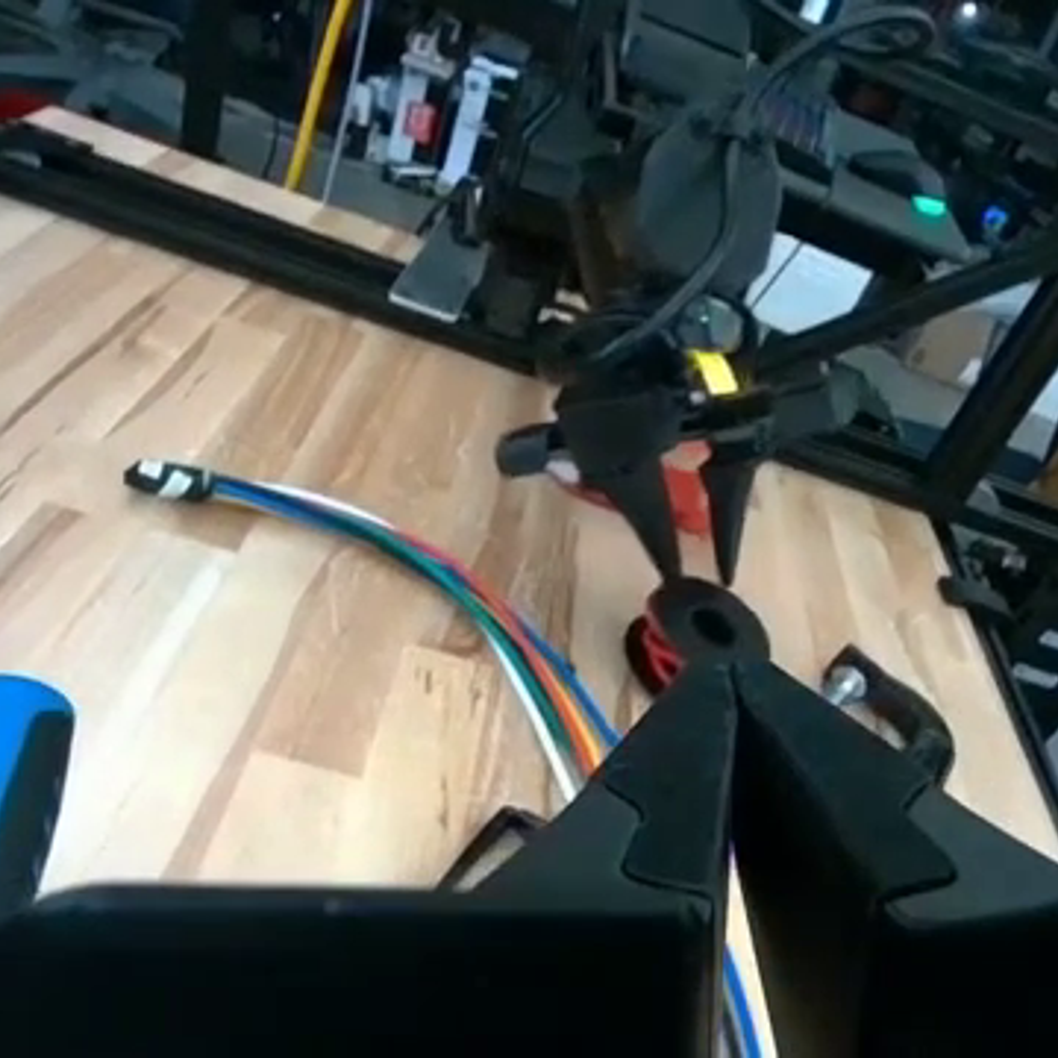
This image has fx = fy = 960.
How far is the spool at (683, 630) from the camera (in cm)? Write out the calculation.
Real size ~ 6.6 cm
Edges: (627, 648), (748, 611)
Size in the image = sqrt((748 - 627)**2 + (648 - 611)**2) = 127 px
Depth = focal length * real size / size in the image = 960 * 6.6 / 127 = 49.9 cm
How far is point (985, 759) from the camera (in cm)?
54.1
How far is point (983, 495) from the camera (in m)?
0.768
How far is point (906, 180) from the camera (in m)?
1.111
